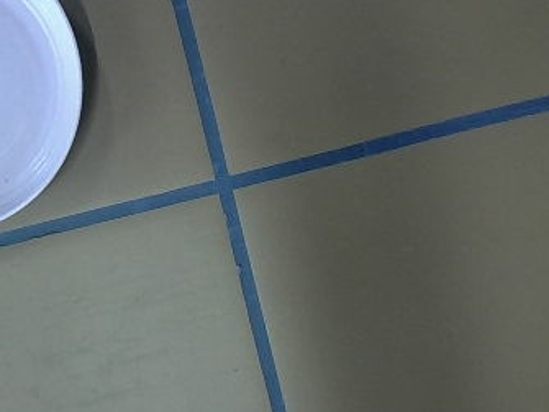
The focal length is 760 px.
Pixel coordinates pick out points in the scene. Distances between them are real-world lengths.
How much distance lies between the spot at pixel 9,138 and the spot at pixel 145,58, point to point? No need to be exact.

About 11 centimeters

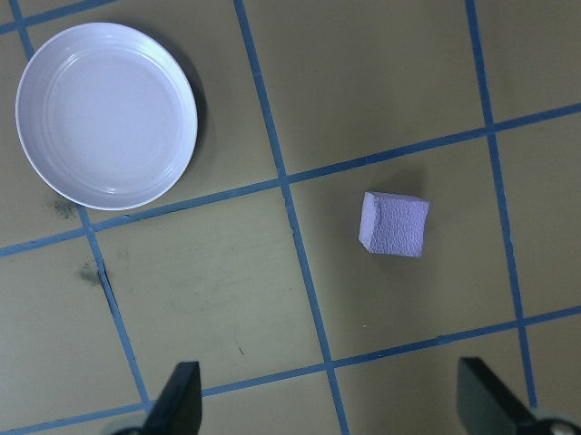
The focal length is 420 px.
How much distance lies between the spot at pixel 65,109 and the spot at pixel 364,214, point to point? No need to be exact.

About 36 centimeters

